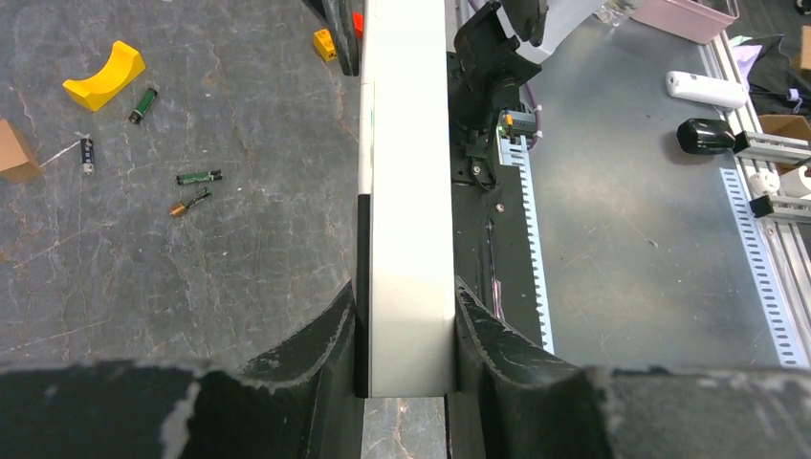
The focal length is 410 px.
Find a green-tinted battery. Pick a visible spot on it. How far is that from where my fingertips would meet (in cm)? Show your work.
Where the fingertips would meet: at (406, 282), depth ≈ 14.9 cm
Green-tinted battery: at (150, 95), depth ≈ 44.1 cm
Ahead = object depth - fingertip depth = 44.1 - 14.9 = 29.2 cm
Right of the fingertips ≈ -27.9 cm
Down from the fingertips ≈ -16.4 cm
Straight-line distance = √(ahead² + right² + down²) = √(29.2² + (-27.9)² + (-16.4)²) = 43.6 cm
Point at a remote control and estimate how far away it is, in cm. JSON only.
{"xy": [722, 93], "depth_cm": 67.4}
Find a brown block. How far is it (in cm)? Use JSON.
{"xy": [21, 167], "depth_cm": 37.4}
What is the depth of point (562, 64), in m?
0.631
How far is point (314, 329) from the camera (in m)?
0.094
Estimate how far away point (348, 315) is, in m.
0.104
